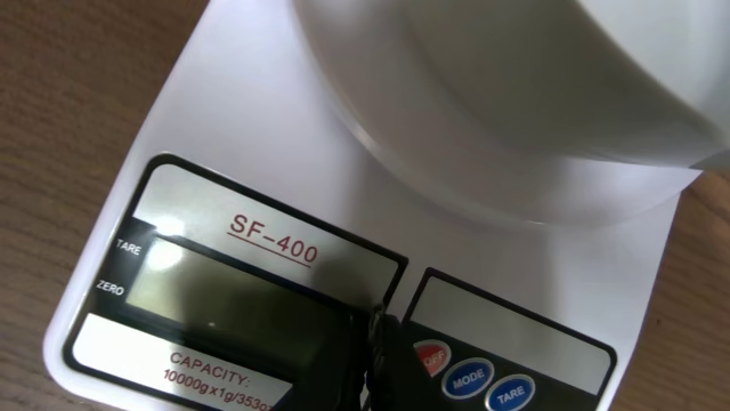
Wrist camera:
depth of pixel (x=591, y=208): 0.105 m.
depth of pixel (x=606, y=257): 0.111 m.
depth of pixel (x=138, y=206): 0.086 m.
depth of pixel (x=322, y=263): 0.095 m.
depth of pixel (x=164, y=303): 0.088 m.
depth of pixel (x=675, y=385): 0.140 m.
